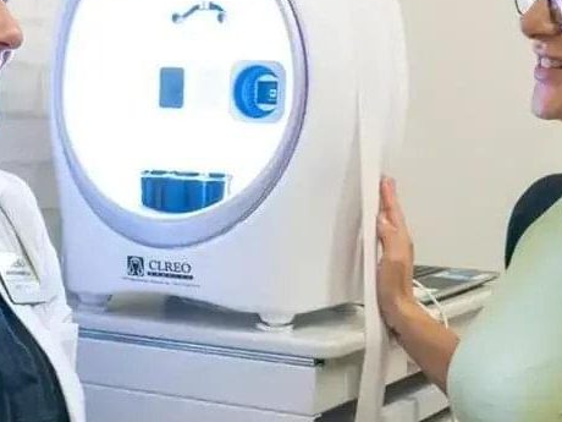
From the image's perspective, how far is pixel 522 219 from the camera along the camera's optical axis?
5.32ft

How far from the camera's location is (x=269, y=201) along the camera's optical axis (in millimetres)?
1540

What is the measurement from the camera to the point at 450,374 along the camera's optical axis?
146 centimetres

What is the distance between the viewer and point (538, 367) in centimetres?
133

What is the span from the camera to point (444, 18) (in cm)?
241

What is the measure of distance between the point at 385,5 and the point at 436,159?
2.59 ft

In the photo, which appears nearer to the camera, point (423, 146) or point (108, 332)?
point (108, 332)

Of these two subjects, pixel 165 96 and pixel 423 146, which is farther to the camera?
pixel 423 146

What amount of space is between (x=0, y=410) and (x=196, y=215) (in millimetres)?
431

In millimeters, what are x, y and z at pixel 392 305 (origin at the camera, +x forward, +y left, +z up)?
(1621, -148, -125)

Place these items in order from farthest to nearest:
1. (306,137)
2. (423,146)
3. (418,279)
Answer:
1. (423,146)
2. (418,279)
3. (306,137)

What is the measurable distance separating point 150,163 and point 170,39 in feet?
0.58

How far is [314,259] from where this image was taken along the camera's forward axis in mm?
1543

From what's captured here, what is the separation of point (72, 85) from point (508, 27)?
3.29 feet

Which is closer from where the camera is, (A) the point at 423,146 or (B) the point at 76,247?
(B) the point at 76,247

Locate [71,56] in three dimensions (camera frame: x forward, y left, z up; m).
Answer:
(1.68, 0.29, 0.21)

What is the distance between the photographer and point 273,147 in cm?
163

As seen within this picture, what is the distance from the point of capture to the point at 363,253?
5.26 feet

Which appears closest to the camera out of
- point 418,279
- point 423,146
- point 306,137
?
point 306,137

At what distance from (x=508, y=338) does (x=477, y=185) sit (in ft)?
3.42

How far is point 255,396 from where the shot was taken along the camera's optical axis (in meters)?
1.51

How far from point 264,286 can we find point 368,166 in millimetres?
206

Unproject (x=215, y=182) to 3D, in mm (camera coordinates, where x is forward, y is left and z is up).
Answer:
(1654, 89, 38)
